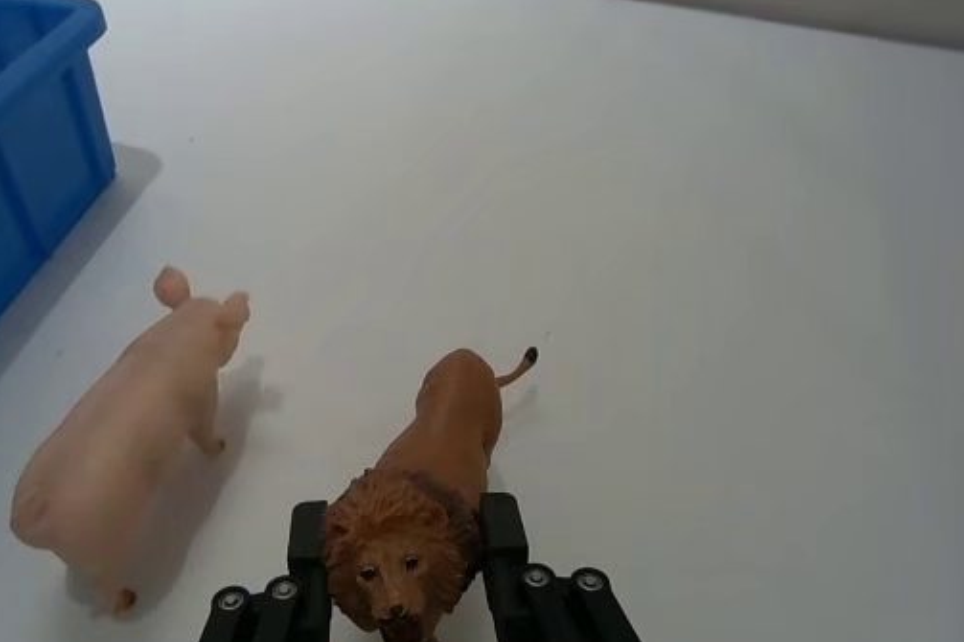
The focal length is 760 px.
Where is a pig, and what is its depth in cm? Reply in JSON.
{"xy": [87, 485], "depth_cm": 17.4}
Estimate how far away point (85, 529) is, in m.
0.17
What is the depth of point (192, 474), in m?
0.23
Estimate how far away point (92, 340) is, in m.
0.26
